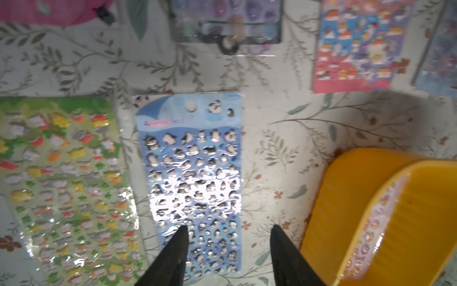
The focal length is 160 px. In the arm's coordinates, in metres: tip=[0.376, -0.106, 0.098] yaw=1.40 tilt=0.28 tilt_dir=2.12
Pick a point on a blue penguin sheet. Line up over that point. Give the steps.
Blue penguin sheet: at (195, 161)
Where the gripper would land: (212, 171)
Error right in the picture ~ -0.017 m
Error up in the picture ~ 0.012 m
Picture right, in the arm's axes = (cos(yaw), sin(yaw)) = (cos(1.40), sin(1.40)) = (0.170, 0.985)
Picture up, in the arm's axes = (-sin(yaw), cos(yaw)) = (-0.985, 0.170)
Move = error right * picture right + error up * picture up = -0.017 * (0.170, 0.985) + 0.012 * (-0.985, 0.170) = (-0.015, -0.015) m
Target = tip + move = (0.376, -0.106) + (-0.015, -0.015) = (0.361, -0.121) m
Length of the move = sqrt((-0.015)**2 + (-0.015)**2) = 0.021 m
Lined up to begin with (within 0.02 m)? 0.021 >= 0.02, so no
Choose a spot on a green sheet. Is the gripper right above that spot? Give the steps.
Green sheet: at (61, 185)
Where the gripper would land: (212, 171)
Error right in the picture ~ -0.138 m
Error up in the picture ~ 0.001 m
Picture right, in the arm's axes = (cos(yaw), sin(yaw)) = (cos(1.40), sin(1.40)) = (0.170, 0.985)
Picture up, in the arm's axes = (-sin(yaw), cos(yaw)) = (-0.985, 0.170)
Move = error right * picture right + error up * picture up = -0.138 * (0.170, 0.985) + 0.001 * (-0.985, 0.170) = (-0.024, -0.136) m
Target = tip + move = (0.376, -0.106) + (-0.024, -0.136) = (0.352, -0.242) m
Length of the move = sqrt((-0.024)**2 + (-0.136)**2) = 0.138 m
Lined up (within 0.02 m)? 0.138 >= 0.02, so no
